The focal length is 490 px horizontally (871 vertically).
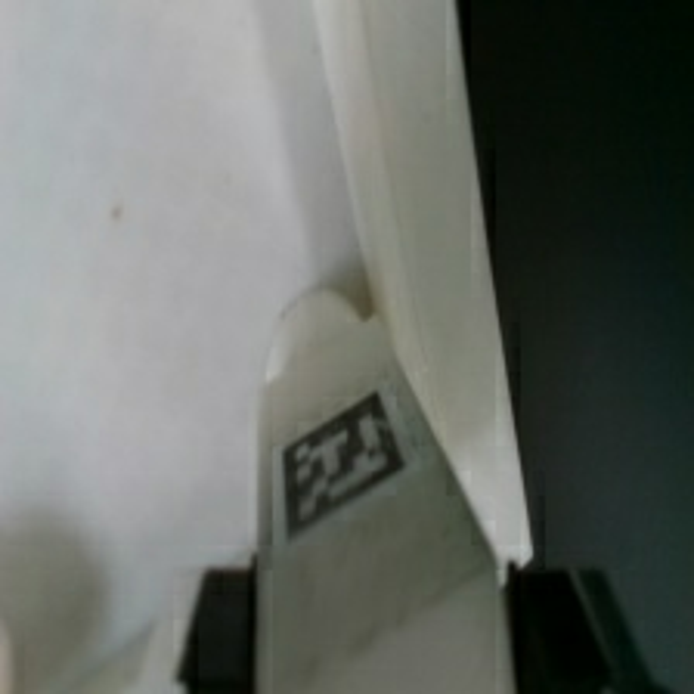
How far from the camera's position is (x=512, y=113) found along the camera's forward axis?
5.76 inches

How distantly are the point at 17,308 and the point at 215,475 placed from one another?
55 millimetres

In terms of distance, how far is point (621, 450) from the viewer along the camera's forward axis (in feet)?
0.578

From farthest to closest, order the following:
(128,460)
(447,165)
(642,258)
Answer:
(642,258), (128,460), (447,165)

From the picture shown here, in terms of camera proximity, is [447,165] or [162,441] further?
[162,441]

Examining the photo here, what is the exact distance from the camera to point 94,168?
121 millimetres

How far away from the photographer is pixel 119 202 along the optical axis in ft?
0.405

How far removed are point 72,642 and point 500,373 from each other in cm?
12.7

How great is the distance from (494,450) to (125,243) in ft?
0.329

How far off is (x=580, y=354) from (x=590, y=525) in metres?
0.039

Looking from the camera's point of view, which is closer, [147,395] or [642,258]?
[147,395]

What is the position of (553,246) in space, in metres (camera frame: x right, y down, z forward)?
(0.064, -0.017, 0.157)

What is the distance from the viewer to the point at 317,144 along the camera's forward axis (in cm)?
13.0

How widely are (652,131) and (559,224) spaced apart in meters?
0.035

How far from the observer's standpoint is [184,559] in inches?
5.61

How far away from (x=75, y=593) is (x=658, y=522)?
199mm

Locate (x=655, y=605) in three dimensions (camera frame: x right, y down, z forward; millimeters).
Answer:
(119, 58, 192)

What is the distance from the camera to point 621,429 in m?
0.175

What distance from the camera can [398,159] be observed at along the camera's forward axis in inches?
4.39

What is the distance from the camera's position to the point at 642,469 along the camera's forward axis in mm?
180

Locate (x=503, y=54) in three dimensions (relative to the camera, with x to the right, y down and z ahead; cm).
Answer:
(4.4, -4.7, 14.3)

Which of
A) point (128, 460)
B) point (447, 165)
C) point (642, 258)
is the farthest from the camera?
point (642, 258)

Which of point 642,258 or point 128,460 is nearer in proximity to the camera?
point 128,460
